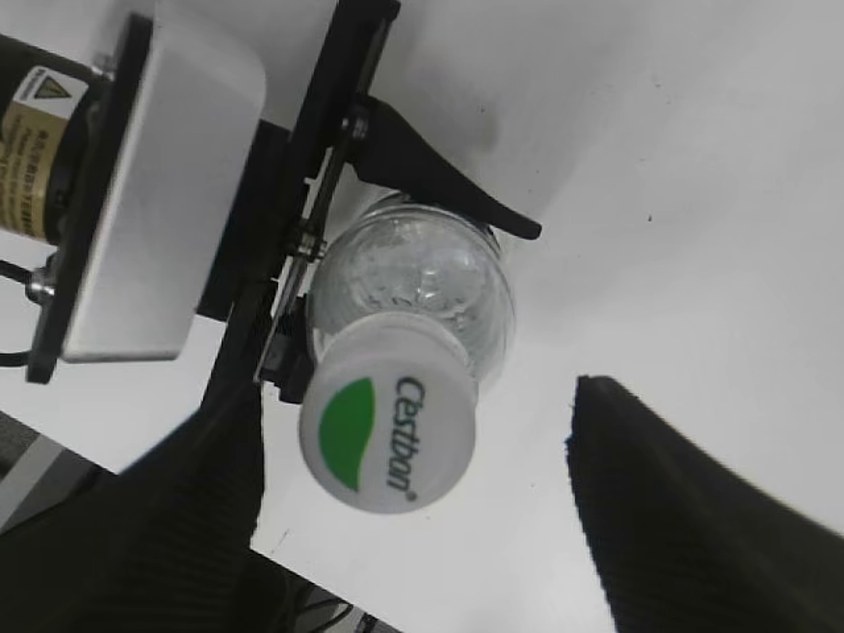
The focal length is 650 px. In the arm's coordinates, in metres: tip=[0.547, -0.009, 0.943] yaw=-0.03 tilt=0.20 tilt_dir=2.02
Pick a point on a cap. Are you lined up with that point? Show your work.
Cap: at (385, 426)
Going straight down, the gripper lands at: (419, 427)
Error right in the image ≈ -0.005 m
Error up in the image ≈ 0.005 m
Image right, in the arm's axes = (cos(yaw), sin(yaw)) = (cos(-0.03), sin(-0.03)) = (1.000, -0.030)
Image up, in the arm's axes = (-sin(yaw), cos(yaw)) = (0.030, 1.000)
Move = error right · image right + error up · image up = -0.005 · (1.000, -0.030) + 0.005 · (0.030, 1.000) = (-0.005, 0.005) m
Goal = tip + move = (0.547, -0.009) + (-0.005, 0.005) = (0.542, -0.004) m
Length of the move = √((-0.005)² + 0.005²) = 0.007 m
Lined up (within 0.02 m)? 0.007 < 0.02, so yes
